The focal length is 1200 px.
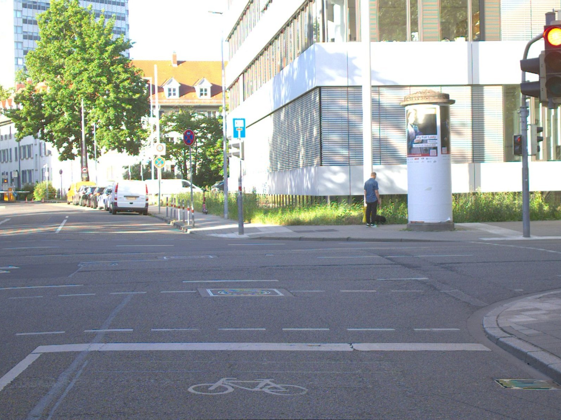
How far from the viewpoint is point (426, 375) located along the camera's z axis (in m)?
10.0

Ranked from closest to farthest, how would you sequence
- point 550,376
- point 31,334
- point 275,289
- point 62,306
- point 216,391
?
point 216,391 → point 550,376 → point 31,334 → point 62,306 → point 275,289

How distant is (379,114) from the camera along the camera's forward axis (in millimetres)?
43142

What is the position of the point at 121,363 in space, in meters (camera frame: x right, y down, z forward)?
(-1.39, 1.34, 10.49)

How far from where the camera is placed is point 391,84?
47183mm

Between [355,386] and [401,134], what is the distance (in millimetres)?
38397

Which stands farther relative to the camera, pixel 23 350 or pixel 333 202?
pixel 333 202

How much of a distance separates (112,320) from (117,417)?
558cm

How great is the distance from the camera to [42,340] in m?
12.3

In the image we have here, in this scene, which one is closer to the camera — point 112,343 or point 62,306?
point 112,343

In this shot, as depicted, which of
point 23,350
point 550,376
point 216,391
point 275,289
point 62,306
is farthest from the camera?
point 275,289

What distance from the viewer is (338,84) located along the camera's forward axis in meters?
46.9

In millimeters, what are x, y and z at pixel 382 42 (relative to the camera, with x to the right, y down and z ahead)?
(3982, -6508, 46988)

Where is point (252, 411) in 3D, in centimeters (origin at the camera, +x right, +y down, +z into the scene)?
(-19, 138, 827)

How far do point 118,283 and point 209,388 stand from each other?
9651 mm

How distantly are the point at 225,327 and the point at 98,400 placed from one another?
4.40 m

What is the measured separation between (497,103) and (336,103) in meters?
6.47

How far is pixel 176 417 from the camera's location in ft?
26.6

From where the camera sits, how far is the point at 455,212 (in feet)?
119

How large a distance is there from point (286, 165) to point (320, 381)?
5287 cm

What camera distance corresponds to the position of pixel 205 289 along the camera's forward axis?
17.2 metres

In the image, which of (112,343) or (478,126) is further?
(478,126)

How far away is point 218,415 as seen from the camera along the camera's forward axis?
26.7 feet
